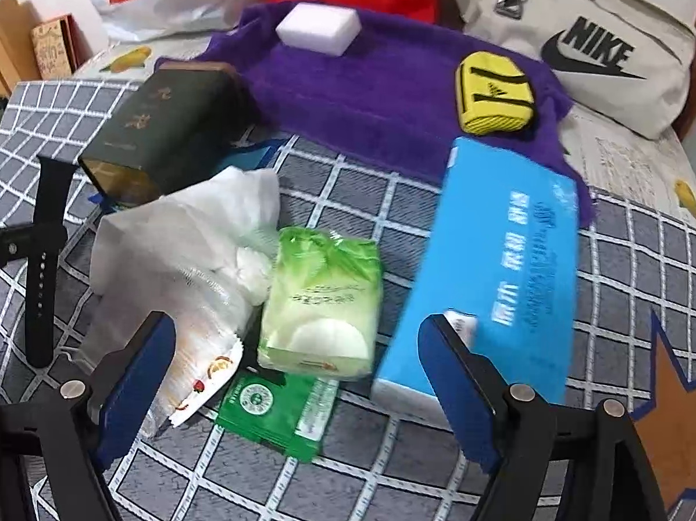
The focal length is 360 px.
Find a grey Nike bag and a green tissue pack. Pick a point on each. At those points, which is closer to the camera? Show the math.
Grey Nike bag: at (567, 34), depth ≈ 26.1 cm
Green tissue pack: at (325, 297), depth ≈ 16.9 cm
Comparison: 16.9 < 26.1
Answer: green tissue pack
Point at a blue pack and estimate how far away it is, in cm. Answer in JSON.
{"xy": [499, 257], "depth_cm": 14.8}
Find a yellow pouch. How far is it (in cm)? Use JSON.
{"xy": [493, 89], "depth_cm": 28.0}
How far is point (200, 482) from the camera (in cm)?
14.8
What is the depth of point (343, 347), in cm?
15.5
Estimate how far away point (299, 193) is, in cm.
25.3
